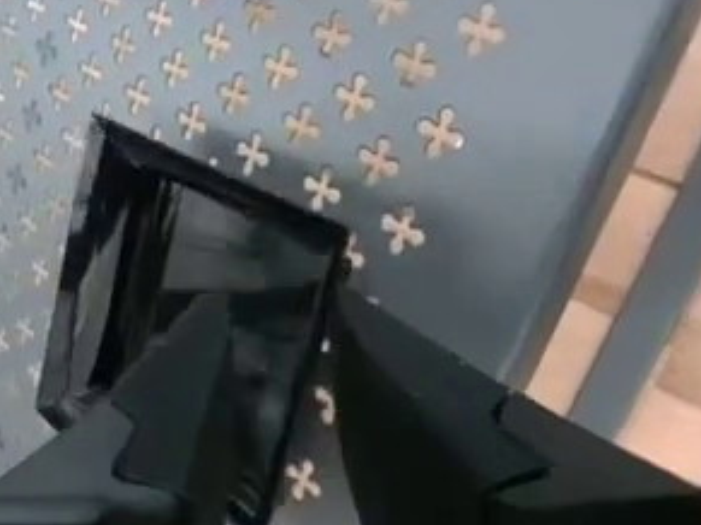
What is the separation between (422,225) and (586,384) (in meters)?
0.165

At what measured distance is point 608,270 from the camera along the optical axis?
10.34 inches

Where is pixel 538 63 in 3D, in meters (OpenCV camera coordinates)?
(0.026, -0.028, 0.112)

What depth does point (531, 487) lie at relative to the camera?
0.213ft

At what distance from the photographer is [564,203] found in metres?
0.113

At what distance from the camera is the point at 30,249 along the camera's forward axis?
176 mm

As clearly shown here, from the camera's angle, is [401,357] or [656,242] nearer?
[401,357]

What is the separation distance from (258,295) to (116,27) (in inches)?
2.72

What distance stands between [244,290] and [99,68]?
6.5 centimetres

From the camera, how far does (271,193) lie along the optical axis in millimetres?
137

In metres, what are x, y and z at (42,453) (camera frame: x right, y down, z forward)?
(-0.025, 0.016, 0.062)

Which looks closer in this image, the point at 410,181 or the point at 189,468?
the point at 189,468

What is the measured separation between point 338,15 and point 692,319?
0.171 meters

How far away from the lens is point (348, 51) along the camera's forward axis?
0.127m

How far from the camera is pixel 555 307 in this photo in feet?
0.396

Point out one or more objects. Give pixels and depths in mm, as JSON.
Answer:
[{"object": "small dark square plate", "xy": [222, 266], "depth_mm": 129}]

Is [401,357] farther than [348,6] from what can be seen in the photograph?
No

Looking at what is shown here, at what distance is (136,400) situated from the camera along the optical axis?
0.238 ft
